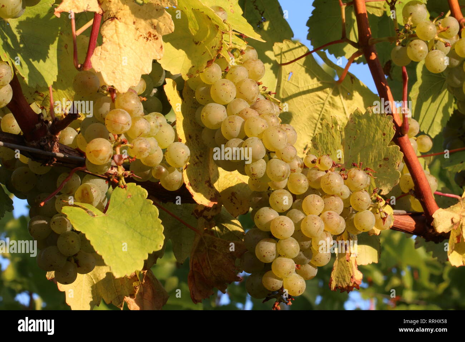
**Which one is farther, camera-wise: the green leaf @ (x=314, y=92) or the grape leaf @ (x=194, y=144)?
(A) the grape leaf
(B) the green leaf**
(B)

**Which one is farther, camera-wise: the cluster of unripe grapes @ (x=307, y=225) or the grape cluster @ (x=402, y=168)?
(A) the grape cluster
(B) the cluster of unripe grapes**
(A)

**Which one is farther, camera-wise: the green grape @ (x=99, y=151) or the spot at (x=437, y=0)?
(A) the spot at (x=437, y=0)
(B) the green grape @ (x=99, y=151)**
(A)

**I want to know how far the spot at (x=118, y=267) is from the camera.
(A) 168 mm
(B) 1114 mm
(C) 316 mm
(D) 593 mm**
(C)

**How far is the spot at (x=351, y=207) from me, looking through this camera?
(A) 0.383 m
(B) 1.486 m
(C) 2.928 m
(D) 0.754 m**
(A)

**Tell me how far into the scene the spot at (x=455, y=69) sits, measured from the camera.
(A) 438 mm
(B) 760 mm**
(A)

